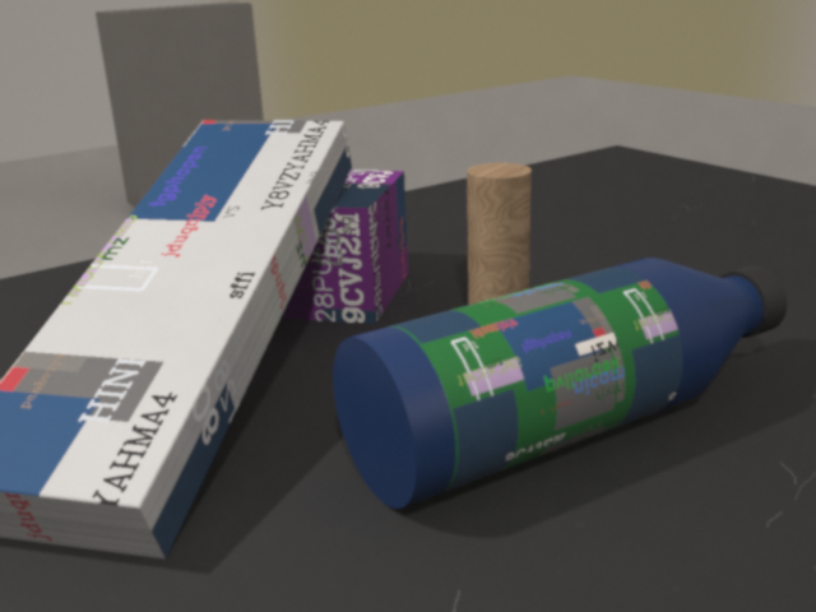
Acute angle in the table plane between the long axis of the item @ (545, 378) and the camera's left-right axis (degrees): 30
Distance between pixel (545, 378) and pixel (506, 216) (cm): 12.7
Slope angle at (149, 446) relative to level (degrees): 18
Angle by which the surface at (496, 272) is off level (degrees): 90
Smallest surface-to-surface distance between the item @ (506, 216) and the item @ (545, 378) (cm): 5.0
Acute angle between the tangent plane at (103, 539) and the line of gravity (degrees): 18
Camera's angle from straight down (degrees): 67
